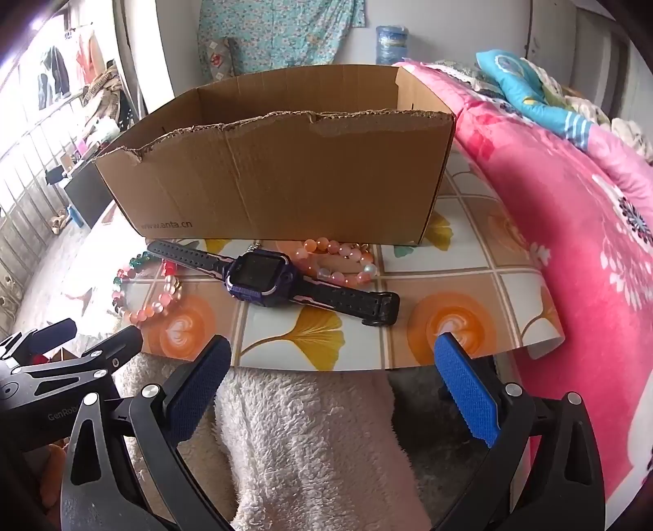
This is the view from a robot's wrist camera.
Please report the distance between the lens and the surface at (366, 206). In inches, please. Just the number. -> 6.6
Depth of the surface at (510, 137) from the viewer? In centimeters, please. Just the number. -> 27.4
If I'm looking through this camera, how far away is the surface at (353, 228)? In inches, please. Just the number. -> 7.4
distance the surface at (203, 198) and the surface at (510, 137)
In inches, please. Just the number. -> 16.3
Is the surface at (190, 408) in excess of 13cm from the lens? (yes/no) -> no
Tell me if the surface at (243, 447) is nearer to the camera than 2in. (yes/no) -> no
